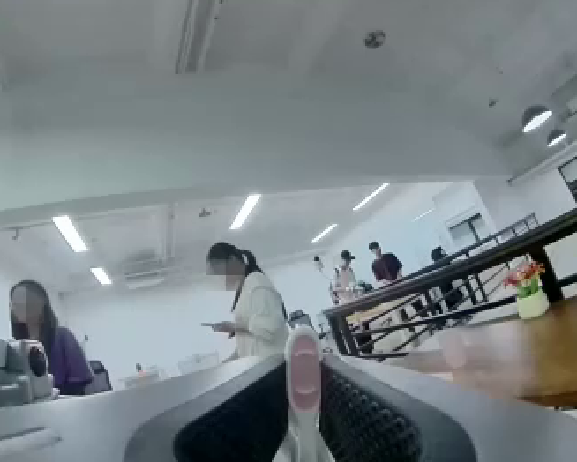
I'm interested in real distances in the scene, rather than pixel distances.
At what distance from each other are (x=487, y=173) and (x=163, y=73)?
5.558m

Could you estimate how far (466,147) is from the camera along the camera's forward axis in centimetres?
419.6

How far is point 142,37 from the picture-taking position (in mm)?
1756

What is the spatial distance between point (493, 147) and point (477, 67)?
278.8 cm

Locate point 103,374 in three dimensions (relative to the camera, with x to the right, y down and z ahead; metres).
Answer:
(-2.313, 1.799, 2.771)

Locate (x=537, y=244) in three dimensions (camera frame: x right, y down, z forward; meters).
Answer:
(0.920, 0.060, 0.761)

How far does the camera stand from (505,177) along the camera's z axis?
4982mm

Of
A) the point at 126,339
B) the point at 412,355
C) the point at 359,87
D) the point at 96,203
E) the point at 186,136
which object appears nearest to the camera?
the point at 412,355

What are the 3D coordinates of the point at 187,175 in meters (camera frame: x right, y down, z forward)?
(-0.750, -0.407, 1.900)

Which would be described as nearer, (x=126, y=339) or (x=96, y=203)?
(x=96, y=203)

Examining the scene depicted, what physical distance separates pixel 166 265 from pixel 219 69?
197.93 inches

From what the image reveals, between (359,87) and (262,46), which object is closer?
(262,46)

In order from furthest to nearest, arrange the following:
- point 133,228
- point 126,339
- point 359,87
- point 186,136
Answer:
point 126,339 > point 133,228 > point 359,87 > point 186,136

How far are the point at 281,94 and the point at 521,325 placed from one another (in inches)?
105.70

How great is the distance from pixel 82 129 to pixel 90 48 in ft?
2.477

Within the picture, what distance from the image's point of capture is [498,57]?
112.50 inches

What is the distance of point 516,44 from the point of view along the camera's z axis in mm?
2630

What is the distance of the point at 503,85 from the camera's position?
3432 mm

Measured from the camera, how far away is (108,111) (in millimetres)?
1768

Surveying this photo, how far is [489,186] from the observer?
4781 mm

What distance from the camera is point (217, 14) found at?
1712 millimetres

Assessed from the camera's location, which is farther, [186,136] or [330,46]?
[330,46]

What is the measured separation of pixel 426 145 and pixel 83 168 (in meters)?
4.013
